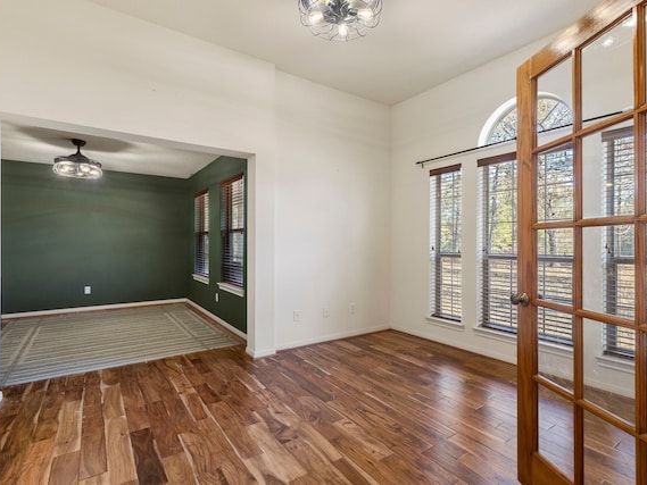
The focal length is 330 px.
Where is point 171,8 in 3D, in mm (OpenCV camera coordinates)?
(-1233, -1898, 2709)

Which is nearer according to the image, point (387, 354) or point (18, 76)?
point (18, 76)

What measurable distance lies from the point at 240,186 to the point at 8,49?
99.2 inches

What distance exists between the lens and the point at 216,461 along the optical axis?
6.04 feet

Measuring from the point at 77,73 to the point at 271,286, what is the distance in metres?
2.45

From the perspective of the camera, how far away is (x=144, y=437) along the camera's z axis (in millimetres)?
2085

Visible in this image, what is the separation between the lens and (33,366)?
3312 millimetres

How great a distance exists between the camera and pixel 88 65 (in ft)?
8.73

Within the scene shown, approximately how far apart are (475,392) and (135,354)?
341 centimetres

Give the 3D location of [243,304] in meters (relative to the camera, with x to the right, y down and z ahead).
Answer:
(-1.00, 0.79, 4.20)

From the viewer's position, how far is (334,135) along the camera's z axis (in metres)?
4.15

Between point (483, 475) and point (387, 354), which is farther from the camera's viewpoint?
point (387, 354)

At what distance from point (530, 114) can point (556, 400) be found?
1354 mm

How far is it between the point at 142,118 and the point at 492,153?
11.0ft

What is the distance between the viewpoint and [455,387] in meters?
2.73

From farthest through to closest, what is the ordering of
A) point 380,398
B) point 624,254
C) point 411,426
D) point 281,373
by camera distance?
point 281,373 > point 380,398 > point 411,426 > point 624,254

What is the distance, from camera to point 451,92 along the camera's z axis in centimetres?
380

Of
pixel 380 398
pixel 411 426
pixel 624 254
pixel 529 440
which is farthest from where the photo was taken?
pixel 380 398

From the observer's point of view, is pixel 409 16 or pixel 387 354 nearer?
pixel 409 16

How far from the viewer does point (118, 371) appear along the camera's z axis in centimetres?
318

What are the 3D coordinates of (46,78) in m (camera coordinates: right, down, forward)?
(-2.07, -1.22, 2.52)

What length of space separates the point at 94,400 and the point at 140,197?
15.9ft

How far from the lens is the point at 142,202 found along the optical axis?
21.5ft
